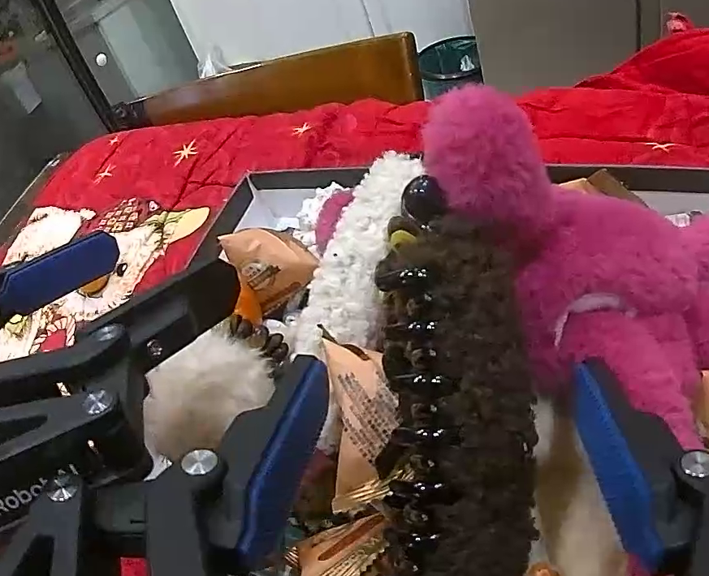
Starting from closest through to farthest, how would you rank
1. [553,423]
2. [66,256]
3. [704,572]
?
[704,572] → [553,423] → [66,256]

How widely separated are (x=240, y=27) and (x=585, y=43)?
136.3cm

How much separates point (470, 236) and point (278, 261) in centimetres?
13.6

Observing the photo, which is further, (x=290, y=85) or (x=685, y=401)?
(x=290, y=85)

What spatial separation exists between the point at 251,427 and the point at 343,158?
28.1 cm

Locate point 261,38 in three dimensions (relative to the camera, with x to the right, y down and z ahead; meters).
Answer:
(-0.401, -0.956, 1.766)

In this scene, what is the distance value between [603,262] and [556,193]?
0.03 m

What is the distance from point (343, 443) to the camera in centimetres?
14.7

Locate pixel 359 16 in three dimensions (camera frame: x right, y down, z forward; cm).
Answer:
(-1.3, -92.9, 154.5)

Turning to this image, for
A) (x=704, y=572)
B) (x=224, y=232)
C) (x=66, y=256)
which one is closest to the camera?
(x=704, y=572)

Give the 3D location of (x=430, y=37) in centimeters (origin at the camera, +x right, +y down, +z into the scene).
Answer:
(23.4, -84.7, 152.8)

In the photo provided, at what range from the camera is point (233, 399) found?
17.7 cm

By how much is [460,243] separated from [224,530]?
82 mm

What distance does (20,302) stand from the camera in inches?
6.63

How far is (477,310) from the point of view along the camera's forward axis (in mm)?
111

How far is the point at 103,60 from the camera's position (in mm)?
1722

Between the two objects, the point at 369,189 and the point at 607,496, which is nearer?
the point at 607,496

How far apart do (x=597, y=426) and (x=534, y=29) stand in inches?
44.72

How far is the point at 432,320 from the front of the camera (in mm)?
112

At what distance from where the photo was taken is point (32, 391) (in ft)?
0.33

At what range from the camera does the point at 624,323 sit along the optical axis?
0.379ft

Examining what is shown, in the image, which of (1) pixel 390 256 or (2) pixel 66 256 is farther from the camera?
(2) pixel 66 256

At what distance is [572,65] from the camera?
1.00 meters
